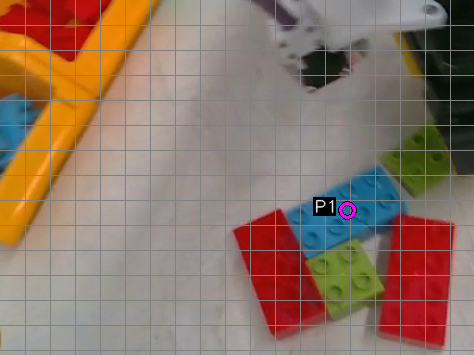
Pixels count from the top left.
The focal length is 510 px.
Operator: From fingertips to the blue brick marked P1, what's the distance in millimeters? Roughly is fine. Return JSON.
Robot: {"answer_mm": 206}
